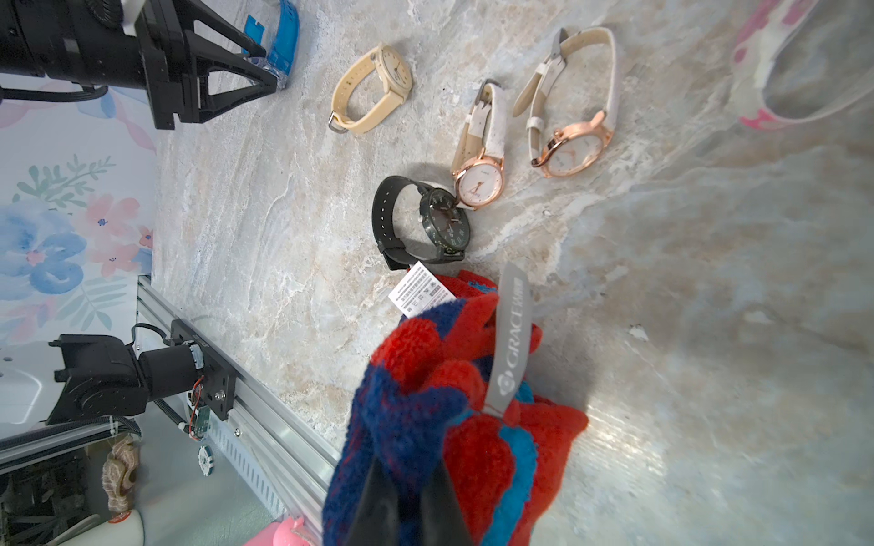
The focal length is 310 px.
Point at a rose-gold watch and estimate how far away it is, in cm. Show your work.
Pixel: (578, 143)
Opposite edges: (564, 29), (567, 176)
Apparent span = sqrt((567 - 564)**2 + (176 - 29)**2) = 147 px
Real span ~ 7.5 cm
Distance = focal length * real span / apparent span = 310 * 7.5 / 147 = 15.8 cm
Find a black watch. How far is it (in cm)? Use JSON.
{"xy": [441, 217], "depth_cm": 18.8}
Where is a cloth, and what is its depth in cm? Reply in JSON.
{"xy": [417, 419], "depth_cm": 7.2}
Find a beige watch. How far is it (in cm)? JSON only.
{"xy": [383, 59], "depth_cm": 21.1}
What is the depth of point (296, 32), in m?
0.306
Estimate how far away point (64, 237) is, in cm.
52.6
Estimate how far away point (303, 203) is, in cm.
30.9
